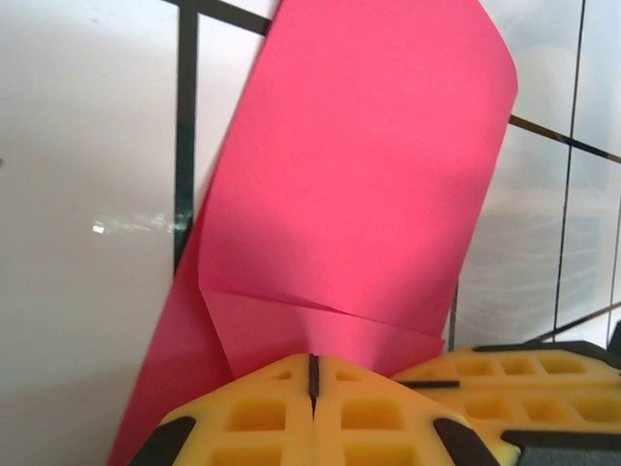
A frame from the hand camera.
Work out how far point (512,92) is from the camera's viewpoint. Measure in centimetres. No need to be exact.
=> 15 centimetres
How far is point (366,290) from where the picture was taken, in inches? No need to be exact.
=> 4 inches
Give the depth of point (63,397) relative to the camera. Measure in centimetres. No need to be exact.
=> 7 centimetres
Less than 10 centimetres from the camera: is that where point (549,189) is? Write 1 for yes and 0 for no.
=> 0
